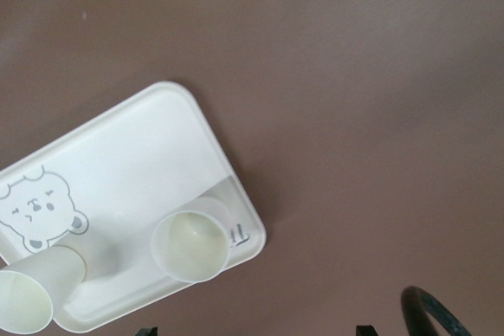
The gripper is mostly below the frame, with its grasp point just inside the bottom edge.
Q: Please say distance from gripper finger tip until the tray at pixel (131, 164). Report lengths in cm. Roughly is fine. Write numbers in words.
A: twenty-eight centimetres
